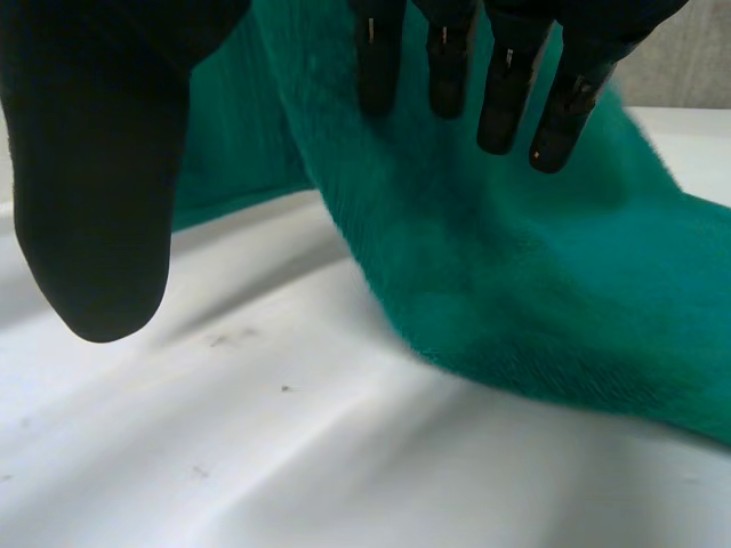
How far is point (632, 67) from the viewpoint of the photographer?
0.628 meters

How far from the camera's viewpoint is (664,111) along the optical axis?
1.968 feet

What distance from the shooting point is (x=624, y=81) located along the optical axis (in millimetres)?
641

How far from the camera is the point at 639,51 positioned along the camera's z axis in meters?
0.615

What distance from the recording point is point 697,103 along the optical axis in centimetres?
59.2

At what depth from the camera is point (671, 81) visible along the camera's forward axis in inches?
23.75

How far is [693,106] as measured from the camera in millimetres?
595

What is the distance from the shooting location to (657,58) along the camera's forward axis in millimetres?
604

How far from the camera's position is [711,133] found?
1.661ft
